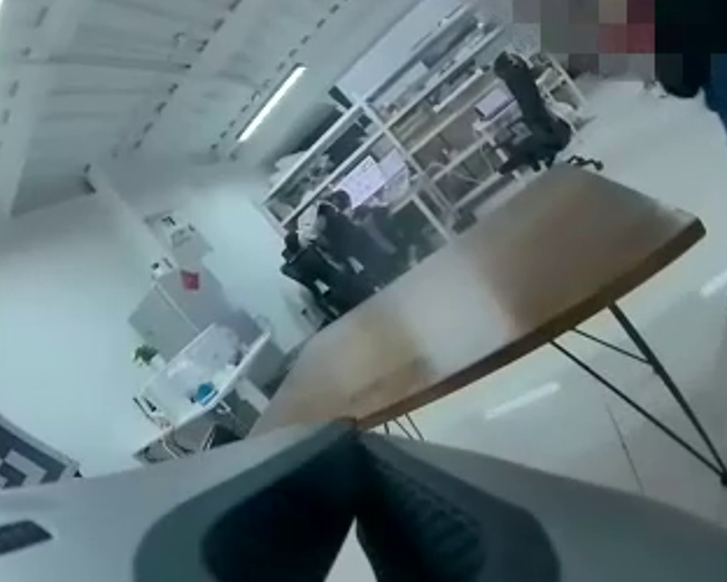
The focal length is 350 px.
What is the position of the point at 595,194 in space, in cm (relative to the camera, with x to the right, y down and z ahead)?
(39.3, -15.4, 51.5)

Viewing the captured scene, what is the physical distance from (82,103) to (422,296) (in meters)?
2.650

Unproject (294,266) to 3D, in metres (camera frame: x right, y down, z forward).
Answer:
(-0.677, -0.236, 3.393)

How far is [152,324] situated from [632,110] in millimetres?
4072

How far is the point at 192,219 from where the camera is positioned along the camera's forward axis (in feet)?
10.016

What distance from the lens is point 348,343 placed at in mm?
861

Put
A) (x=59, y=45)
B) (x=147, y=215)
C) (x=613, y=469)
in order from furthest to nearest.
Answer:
(x=147, y=215) > (x=59, y=45) > (x=613, y=469)

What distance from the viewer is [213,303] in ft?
7.525

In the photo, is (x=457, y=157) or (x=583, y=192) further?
(x=457, y=157)

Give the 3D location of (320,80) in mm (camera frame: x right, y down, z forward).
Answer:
(-519, -2559, 3765)

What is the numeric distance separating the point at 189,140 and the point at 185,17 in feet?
5.554

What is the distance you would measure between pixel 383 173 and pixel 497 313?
3.035 meters

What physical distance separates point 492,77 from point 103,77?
3324 mm

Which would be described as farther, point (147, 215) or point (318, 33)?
point (318, 33)

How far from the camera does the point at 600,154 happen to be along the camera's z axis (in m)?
2.195

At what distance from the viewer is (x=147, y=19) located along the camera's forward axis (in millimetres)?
1609

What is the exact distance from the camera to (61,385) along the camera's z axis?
1.708m

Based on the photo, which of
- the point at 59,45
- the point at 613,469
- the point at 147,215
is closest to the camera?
the point at 613,469

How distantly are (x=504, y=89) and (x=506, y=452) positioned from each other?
9.955ft

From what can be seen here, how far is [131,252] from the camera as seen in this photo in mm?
2522

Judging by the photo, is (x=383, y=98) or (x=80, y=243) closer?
(x=80, y=243)

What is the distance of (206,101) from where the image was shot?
294.1 cm

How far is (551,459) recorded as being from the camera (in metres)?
0.938
